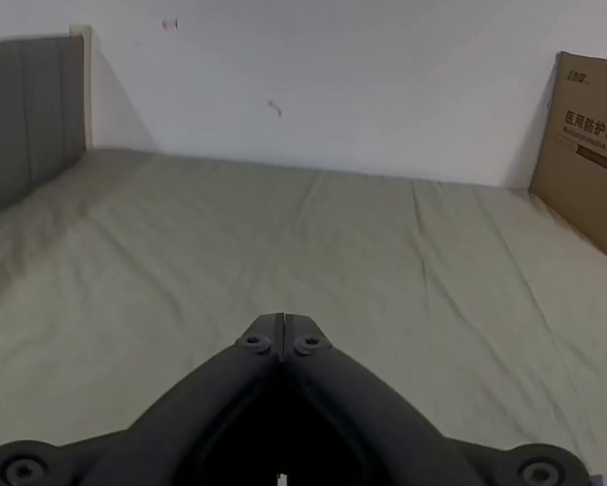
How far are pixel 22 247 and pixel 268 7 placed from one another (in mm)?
836

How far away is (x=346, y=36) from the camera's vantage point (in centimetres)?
91.9

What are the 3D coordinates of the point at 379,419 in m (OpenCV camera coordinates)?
(0.015, 0.036, 0.072)

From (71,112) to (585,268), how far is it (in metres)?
1.348

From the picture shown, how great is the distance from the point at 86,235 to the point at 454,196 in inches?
36.26

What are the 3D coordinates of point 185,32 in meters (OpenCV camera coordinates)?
(-0.329, -0.571, 0.894)

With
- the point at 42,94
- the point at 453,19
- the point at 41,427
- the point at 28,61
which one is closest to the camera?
the point at 41,427

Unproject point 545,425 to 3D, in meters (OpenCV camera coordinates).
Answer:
(0.292, 0.242, 0.379)

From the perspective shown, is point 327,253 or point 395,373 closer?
point 395,373

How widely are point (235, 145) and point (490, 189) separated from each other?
0.818 m

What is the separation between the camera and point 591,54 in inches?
37.29

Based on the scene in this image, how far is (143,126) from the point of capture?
1.027m

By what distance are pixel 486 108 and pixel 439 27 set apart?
11.85 inches

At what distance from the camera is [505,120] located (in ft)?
3.489

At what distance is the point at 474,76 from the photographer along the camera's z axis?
0.987 metres

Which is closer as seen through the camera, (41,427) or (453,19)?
(41,427)

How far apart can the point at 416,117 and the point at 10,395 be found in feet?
3.687

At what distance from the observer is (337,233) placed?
756 millimetres

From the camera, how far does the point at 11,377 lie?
1.095ft

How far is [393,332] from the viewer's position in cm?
52.3

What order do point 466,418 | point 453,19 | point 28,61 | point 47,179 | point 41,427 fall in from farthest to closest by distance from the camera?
point 453,19 > point 47,179 > point 28,61 > point 466,418 > point 41,427

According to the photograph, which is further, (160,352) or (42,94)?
(42,94)

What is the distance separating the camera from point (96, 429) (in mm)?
321
